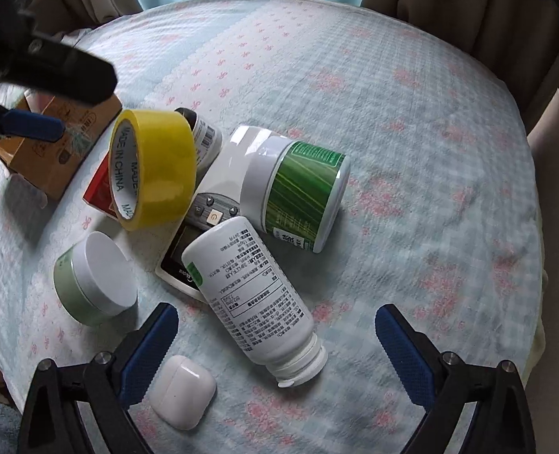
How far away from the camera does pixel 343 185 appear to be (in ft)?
0.451

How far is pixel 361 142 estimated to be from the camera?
0.707 feet

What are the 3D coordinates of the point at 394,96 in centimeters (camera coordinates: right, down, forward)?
(14.0, -16.1, 24.0)

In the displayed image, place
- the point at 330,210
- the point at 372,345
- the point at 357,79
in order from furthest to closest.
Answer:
the point at 357,79
the point at 372,345
the point at 330,210

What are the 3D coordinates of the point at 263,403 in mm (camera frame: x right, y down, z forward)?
(-11, 127, 140)

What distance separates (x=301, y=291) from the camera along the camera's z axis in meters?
0.172

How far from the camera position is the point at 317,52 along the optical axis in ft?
0.919

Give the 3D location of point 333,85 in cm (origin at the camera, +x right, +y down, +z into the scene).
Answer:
(6.4, -17.0, 24.7)

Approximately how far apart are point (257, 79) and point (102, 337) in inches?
12.92

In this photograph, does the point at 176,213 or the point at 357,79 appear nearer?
the point at 176,213

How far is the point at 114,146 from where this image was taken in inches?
6.58

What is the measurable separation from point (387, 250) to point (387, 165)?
83mm

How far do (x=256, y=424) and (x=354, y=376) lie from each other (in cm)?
8.1

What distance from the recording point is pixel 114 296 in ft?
0.469

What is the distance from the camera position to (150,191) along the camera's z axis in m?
0.140

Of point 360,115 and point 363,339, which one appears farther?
point 360,115

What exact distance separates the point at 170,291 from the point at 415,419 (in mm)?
229

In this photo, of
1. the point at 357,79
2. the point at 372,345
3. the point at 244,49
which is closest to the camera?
the point at 372,345

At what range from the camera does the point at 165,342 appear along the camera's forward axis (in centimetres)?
9.2

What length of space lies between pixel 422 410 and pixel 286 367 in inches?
5.00

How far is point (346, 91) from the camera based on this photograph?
0.793 feet

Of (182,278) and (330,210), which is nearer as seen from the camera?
(330,210)

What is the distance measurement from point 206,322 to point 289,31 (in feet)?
1.446
